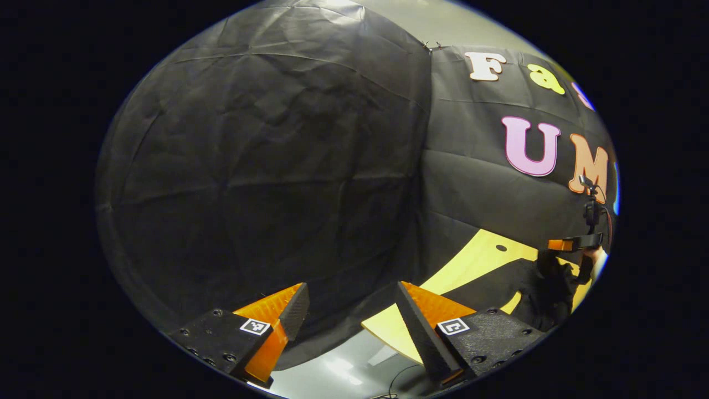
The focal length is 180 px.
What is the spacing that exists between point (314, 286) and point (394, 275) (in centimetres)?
56.5

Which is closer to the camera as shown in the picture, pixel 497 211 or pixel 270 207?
pixel 270 207

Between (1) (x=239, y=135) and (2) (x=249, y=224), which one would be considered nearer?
(1) (x=239, y=135)

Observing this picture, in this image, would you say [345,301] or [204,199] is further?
[345,301]

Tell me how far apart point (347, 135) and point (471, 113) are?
728 millimetres

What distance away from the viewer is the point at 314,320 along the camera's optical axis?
56.9 centimetres

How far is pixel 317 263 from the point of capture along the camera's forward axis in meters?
0.513

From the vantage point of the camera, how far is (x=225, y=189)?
29.2cm

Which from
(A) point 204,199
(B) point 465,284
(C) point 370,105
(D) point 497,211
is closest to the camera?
(A) point 204,199

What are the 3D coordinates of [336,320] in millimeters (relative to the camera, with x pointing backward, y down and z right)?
(-673, 658, -90)

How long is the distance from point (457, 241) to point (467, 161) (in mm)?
468

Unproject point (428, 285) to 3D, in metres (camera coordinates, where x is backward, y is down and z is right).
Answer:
(-0.345, 0.223, 0.173)

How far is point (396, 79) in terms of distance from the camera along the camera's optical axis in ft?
1.838

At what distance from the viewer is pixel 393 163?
2.157ft

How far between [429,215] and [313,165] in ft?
2.397

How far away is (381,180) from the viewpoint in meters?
0.633

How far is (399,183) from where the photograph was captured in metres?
0.723

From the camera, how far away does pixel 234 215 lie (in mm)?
318

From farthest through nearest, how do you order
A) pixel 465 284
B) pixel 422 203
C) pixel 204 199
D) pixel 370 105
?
pixel 422 203
pixel 370 105
pixel 465 284
pixel 204 199

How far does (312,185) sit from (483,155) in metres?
0.784

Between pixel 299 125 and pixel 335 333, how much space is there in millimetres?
996

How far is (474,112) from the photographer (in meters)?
0.641

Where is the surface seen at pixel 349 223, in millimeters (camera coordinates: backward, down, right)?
(-569, 82, -18)
